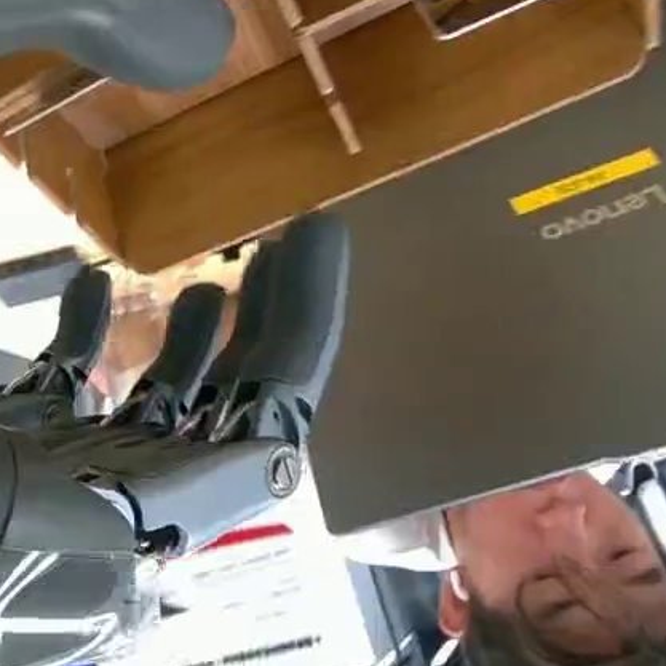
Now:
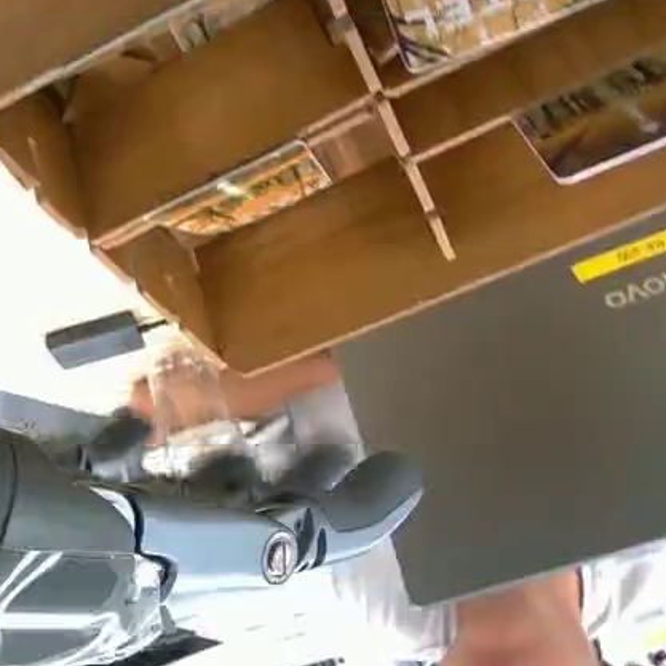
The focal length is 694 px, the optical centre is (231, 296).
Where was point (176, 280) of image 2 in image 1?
[76, 172]
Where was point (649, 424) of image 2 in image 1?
[575, 352]
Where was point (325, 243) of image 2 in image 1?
[235, 141]
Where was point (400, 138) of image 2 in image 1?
[290, 5]
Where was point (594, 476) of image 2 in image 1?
[517, 404]
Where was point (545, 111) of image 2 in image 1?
out of view
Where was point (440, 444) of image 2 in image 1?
[367, 374]
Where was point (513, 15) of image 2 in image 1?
out of view
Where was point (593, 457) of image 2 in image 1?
[517, 385]
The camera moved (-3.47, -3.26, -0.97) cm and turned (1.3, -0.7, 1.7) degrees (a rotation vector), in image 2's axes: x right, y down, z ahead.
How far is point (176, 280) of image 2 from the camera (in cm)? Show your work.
Same point in image 1: (76, 172)
Lens distortion: small
Without the rotation = (76, 172) rotated by (-1.3, 0.7, -1.7) degrees = (82, 193)
Shift in x = 82 - 176 = -94 px
Pixels from centre = 82 - 231 = -149 px
Depth = (focal length × move right - pixels from centre × move ahead) / shift = (694 × (-3.47) - (-149) × (-0.97)) / (-94) = (-2408.18 - 144.53) / (-94) = -2552.71 / (-94) = 27.2 cm
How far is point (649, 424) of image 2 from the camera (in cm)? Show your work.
Same point in image 1: (575, 352)
Lens distortion: small
Without the rotation = (575, 352) rotated by (-1.3, 0.7, -1.7) degrees = (588, 358)
Shift in y = 358 - 424 = -66 px
Pixels from centre = 358 - 296 = 62 px
Depth = (focal length × move down - pixels from centre × move ahead) / shift = (694 × (-3.26) - 62 × (-0.97)) / (-66) = (-2262.44 - (-60.14)) / (-66) = -2202.3 / (-66) = 33.4 cm
